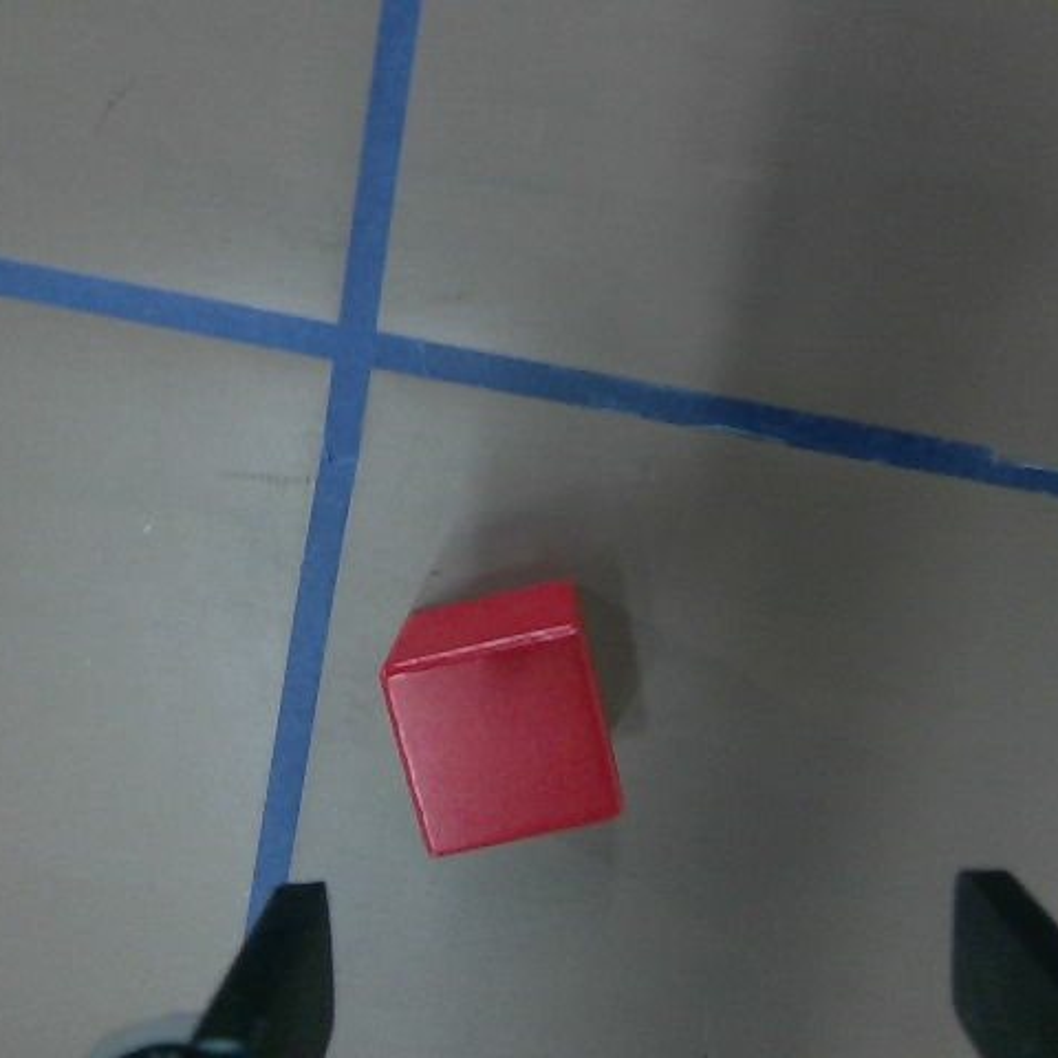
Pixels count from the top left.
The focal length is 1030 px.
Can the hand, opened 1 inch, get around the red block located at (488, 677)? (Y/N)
N.
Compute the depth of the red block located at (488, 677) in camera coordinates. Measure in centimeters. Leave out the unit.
22.2
